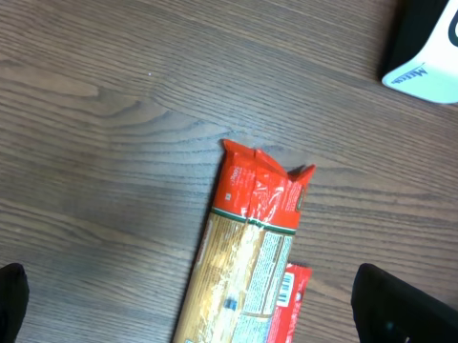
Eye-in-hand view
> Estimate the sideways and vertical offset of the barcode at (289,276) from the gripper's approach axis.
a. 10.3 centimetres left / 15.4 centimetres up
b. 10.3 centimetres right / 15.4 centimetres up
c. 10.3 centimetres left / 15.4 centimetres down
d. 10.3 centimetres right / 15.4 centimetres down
d. 10.3 centimetres right / 15.4 centimetres down
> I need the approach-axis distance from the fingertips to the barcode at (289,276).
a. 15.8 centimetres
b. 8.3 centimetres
a. 15.8 centimetres
